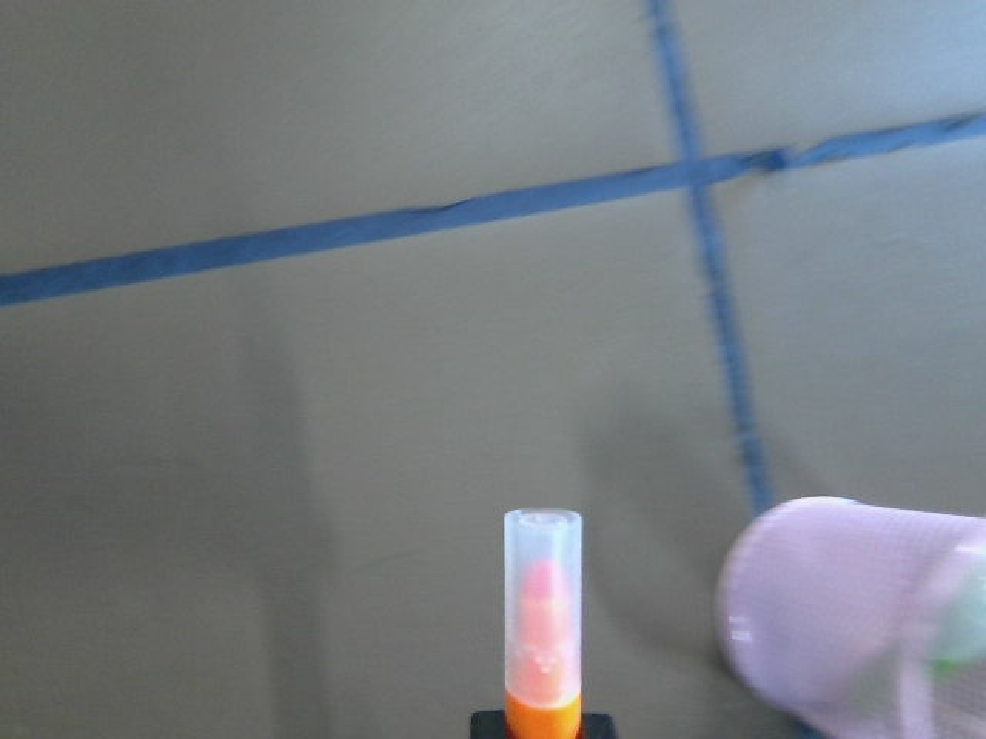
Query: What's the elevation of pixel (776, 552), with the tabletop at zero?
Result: Measured up from the tabletop, pixel (776, 552) is at 2.0 centimetres.
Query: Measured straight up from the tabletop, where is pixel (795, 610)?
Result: Relative to the tabletop, the height of pixel (795, 610) is 4.4 centimetres.
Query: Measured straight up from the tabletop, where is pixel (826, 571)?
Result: Relative to the tabletop, the height of pixel (826, 571) is 5.1 centimetres.
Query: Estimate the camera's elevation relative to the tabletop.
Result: The lens's height over the tabletop is 25.4 centimetres.
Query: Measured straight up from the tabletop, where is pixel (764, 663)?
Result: Measured up from the tabletop, pixel (764, 663) is at 2.9 centimetres.
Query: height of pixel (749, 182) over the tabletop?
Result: Relative to the tabletop, the height of pixel (749, 182) is 0.0 centimetres.
